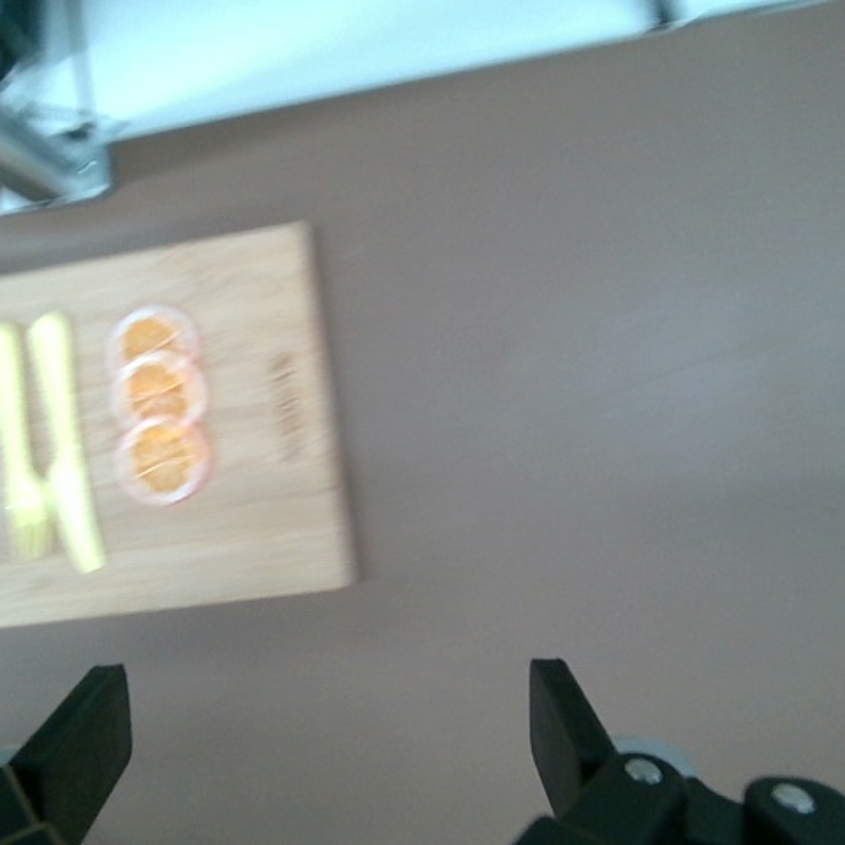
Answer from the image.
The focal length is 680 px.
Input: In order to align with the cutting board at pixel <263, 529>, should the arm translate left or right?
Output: left
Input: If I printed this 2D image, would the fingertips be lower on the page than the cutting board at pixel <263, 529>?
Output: yes
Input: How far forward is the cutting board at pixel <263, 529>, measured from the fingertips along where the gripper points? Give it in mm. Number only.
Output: 279
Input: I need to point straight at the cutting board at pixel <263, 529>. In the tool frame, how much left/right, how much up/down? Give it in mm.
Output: 60 to the left, 40 down
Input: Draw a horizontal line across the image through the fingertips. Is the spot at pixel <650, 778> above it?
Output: no
